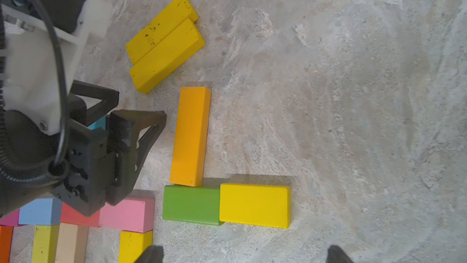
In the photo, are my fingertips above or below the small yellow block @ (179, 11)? The fingertips appear below the small yellow block @ (179, 11) in the photo.
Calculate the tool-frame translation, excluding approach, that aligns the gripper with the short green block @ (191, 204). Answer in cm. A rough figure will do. Go 5 centimetres left and 9 centimetres down.
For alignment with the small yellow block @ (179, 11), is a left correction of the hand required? Yes
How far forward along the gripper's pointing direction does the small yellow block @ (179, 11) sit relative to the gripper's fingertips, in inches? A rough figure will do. Roughly 9 inches ahead of the tips.
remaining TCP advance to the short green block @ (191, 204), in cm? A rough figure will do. About 11 centimetres.
